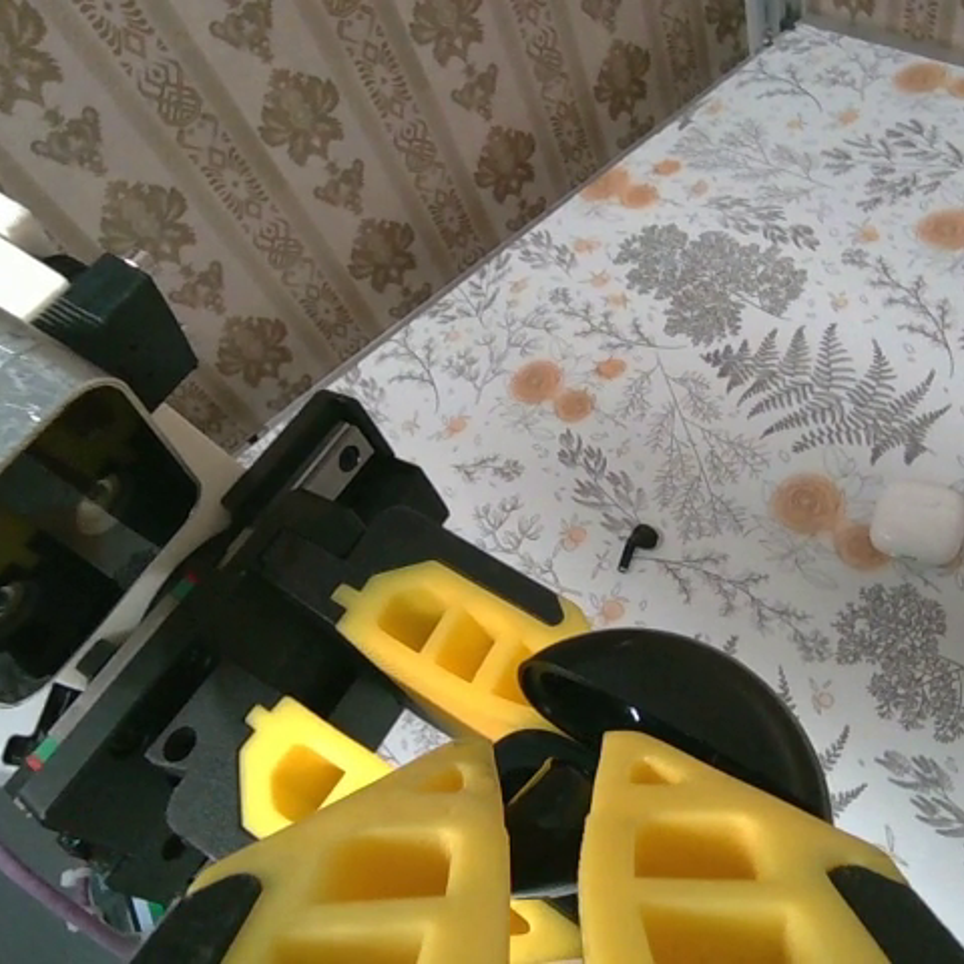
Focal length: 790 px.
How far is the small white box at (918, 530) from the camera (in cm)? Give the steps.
True size ≈ 4.2 cm
Edge pixels: (912, 559), (928, 484)
Size in the image = √((928 − 912)² + (559 − 484)²) = 77 px
Depth = focal length × true size / size in the image = 790 × 4.2 / 77 = 43.1 cm
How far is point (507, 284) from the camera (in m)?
0.652
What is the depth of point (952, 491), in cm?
41.9
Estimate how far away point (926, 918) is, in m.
0.056
